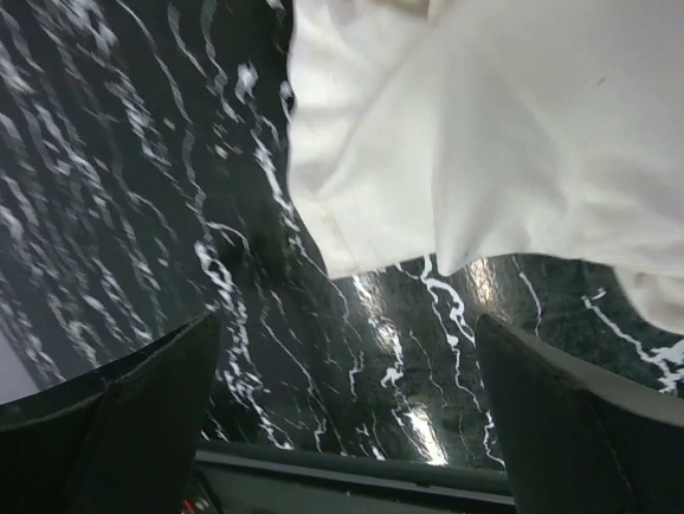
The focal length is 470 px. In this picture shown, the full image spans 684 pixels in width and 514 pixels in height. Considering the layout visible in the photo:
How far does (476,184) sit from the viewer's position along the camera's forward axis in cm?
20.4

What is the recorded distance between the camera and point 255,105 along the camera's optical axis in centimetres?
28.2

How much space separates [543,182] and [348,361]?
0.623 ft

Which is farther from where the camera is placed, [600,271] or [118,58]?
[118,58]

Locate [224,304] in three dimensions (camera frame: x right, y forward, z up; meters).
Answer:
(-0.096, 0.379, -0.039)

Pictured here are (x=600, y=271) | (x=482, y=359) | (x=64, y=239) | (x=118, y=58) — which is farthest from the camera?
(x=64, y=239)

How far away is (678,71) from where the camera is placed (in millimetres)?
157

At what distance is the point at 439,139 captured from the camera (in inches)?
8.14

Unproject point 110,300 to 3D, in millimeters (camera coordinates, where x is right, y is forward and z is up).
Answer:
(-238, 478, -45)

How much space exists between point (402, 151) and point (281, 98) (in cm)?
8.6

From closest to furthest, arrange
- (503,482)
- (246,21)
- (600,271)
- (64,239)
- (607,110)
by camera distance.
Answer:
(607,110) < (600,271) < (246,21) < (503,482) < (64,239)

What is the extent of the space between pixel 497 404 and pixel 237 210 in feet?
0.793

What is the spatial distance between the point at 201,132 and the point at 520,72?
0.212m

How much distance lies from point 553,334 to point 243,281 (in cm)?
22.0

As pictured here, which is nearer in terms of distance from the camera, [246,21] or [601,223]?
[601,223]

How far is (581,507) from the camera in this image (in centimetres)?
8.1

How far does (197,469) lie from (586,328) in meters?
0.470

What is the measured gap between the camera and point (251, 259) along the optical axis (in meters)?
0.340

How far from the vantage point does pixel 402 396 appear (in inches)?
12.42

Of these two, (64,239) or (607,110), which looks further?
(64,239)

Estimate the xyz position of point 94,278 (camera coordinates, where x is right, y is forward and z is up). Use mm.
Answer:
(-254, 477, -23)

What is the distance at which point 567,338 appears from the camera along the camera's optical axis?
0.237 metres

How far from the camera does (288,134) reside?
0.912 feet
